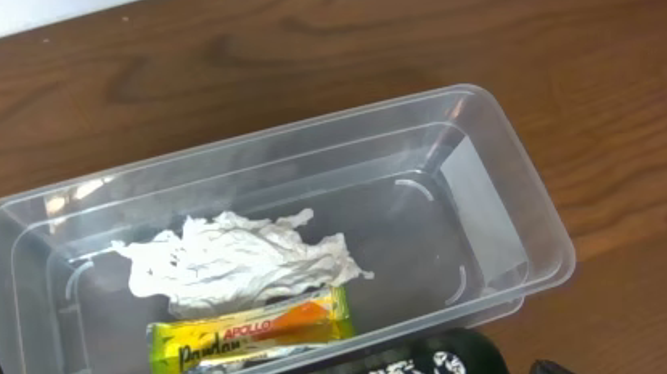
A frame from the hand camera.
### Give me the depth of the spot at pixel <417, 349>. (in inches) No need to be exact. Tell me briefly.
The distance from the camera to the spot at pixel <417, 349> is 14 inches.

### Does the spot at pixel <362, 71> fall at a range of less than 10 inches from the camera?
no

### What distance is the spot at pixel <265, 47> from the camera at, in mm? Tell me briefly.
The distance between the lens and the spot at pixel <265, 47> is 466 millimetres.

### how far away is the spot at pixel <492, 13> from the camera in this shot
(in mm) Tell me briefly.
The depth of the spot at pixel <492, 13> is 513 millimetres.

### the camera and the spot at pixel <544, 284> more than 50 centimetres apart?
no

